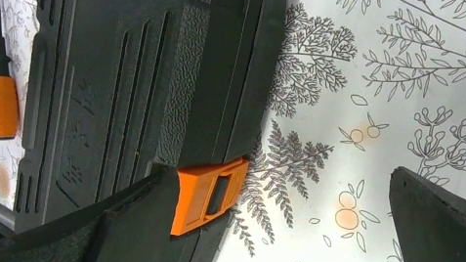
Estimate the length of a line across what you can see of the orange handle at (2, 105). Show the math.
True size ≈ 6.4 cm
Edge pixels: (2, 76), (2, 139)
Apparent size = 139 − 76 = 63 px
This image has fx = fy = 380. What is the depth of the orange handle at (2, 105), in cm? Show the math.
Depth = focal length × true size ÷ apparent size = 380 × 6.4 ÷ 63 = 38.6 cm
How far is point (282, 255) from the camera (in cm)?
22.2
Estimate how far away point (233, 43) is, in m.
0.167
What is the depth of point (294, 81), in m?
0.206
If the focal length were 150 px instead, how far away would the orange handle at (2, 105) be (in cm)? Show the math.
Depth = focal length × true size ÷ apparent size = 150 × 6.4 ÷ 63 = 15.2 cm
